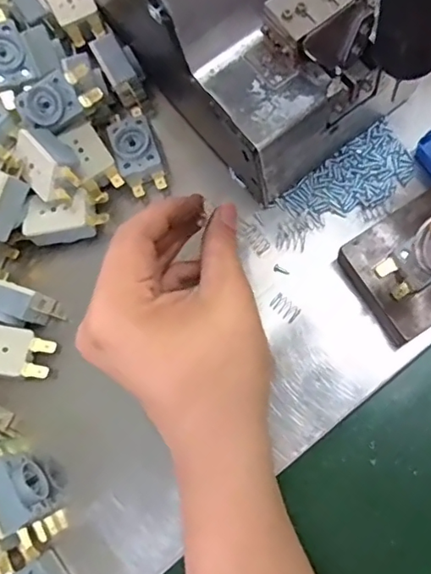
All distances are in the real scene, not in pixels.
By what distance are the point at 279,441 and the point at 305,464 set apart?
29 mm

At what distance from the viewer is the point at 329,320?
12.16 inches

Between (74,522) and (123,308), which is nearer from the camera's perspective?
(123,308)

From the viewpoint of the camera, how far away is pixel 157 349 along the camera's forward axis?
0.241m

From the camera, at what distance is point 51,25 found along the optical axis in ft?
1.178

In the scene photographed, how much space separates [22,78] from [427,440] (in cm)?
33.0

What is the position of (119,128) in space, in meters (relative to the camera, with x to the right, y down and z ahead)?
(-0.056, -0.100, 0.339)

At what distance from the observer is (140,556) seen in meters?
0.298

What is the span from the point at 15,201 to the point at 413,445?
275 mm

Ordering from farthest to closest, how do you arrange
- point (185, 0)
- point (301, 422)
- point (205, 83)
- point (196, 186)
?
1. point (196, 186)
2. point (301, 422)
3. point (205, 83)
4. point (185, 0)

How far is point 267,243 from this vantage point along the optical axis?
1.053 ft

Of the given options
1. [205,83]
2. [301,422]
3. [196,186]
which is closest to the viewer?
[205,83]

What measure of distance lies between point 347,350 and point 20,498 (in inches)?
7.52

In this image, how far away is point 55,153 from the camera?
310 mm

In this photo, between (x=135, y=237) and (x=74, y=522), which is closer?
(x=135, y=237)

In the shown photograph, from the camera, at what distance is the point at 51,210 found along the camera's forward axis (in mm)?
331

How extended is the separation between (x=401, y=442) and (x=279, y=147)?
187 millimetres

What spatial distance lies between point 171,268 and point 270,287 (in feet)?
0.195

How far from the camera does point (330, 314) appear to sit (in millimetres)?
310

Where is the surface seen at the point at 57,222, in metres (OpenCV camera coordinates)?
(-0.089, -0.039, 0.326)

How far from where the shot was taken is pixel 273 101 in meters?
0.255

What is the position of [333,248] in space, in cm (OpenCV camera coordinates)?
(7.5, -2.4, 31.5)
